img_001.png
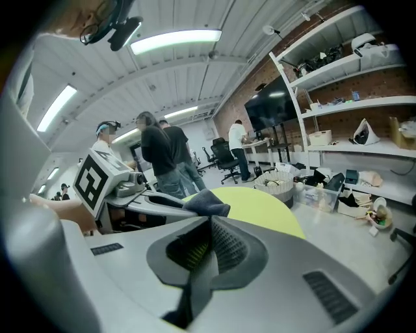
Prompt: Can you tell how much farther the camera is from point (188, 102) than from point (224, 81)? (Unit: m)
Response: Approx. 0.73 m

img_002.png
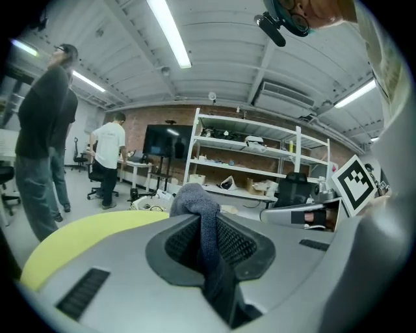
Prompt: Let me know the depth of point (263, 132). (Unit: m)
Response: Approx. 1.98 m

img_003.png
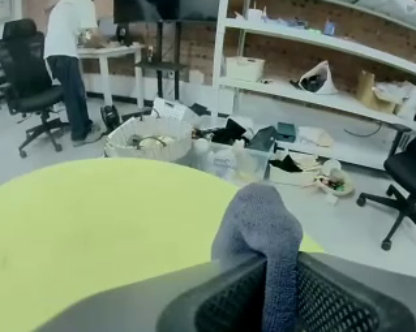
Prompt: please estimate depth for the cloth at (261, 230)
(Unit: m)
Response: Approx. 0.10 m

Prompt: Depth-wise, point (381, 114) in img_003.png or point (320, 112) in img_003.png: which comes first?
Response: Point (381, 114) in img_003.png

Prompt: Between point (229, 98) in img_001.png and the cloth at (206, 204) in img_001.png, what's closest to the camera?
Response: The cloth at (206, 204) in img_001.png

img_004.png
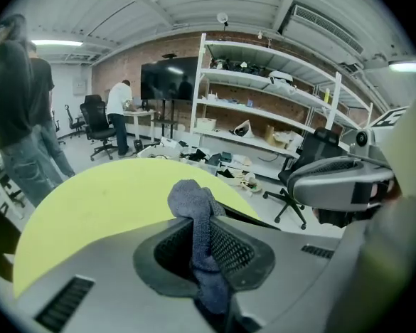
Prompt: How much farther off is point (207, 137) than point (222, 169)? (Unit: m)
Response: Approx. 0.67 m

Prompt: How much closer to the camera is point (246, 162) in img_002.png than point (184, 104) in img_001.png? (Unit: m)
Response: 1.09 m

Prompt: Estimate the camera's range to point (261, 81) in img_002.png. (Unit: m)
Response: Approx. 1.62 m

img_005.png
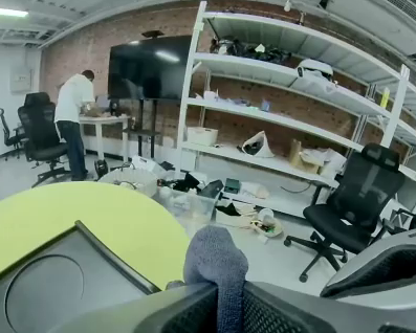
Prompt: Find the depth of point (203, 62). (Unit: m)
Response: Approx. 1.60 m

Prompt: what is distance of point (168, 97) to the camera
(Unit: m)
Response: Approx. 1.91 m

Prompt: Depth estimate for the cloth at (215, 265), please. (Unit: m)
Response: Approx. 0.09 m

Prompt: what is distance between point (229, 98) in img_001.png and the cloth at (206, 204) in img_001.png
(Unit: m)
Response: Approx. 4.25 m

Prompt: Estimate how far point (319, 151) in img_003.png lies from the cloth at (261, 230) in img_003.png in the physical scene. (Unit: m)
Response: Approx. 1.64 m

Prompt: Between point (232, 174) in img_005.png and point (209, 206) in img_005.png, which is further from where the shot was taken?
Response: Point (232, 174) in img_005.png

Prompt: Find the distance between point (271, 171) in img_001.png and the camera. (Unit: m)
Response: Approx. 1.28 m

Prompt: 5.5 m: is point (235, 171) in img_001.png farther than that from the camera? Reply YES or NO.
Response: NO

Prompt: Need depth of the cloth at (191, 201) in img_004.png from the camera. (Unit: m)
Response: Approx. 0.10 m

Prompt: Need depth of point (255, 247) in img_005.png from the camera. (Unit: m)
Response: Approx. 1.21 m

